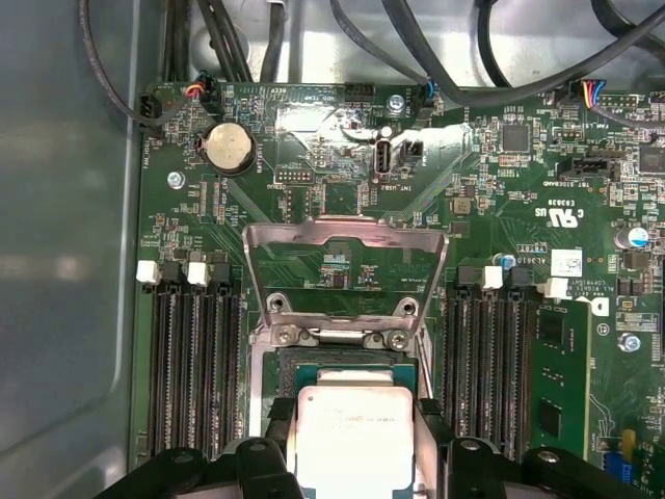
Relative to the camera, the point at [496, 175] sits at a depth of 176 mm.
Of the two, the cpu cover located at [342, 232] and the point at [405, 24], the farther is the cpu cover located at [342, 232].
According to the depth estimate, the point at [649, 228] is 173 mm from the camera.
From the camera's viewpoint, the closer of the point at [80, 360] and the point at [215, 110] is the point at [80, 360].
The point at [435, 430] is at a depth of 125 mm.
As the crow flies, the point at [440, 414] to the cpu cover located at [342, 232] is 80 mm.
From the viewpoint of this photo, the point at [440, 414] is 139 mm away.
